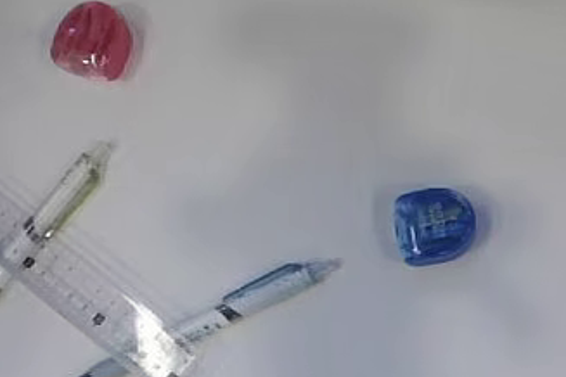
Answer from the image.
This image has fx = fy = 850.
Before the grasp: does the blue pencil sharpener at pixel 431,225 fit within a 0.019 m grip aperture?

No

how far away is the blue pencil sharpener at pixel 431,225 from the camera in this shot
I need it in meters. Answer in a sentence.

The distance between the lens and the blue pencil sharpener at pixel 431,225 is 0.421 m.

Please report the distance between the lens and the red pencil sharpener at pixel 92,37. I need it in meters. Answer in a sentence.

The depth of the red pencil sharpener at pixel 92,37 is 0.461 m.

